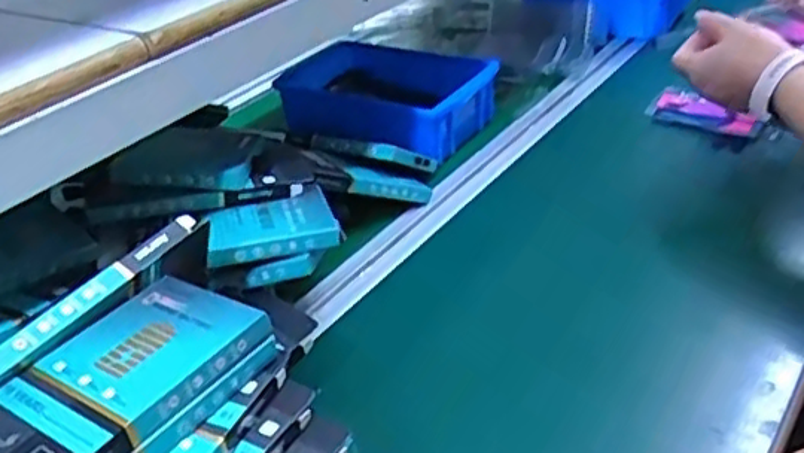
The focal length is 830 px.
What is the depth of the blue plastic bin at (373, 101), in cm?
83.5
